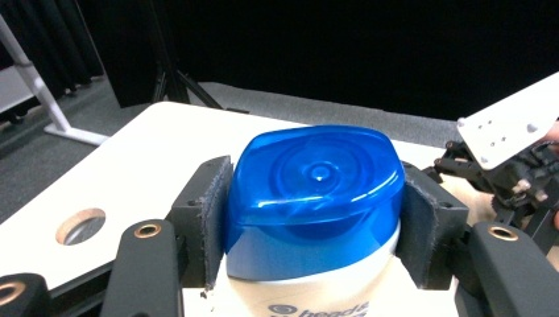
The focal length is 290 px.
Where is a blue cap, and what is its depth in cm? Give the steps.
Position in the image: (317, 184)
Endpoints: (228, 203), (400, 203)
Size in pixels = 400 − 228 = 172 px
Actual size ≈ 4.7 cm
Distance from the camera = focal length × actual size / size in pixels = 290 × 4.7 / 172 = 7.9 cm
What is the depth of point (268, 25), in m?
1.193
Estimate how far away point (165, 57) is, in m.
1.296
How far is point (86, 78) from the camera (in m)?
1.871
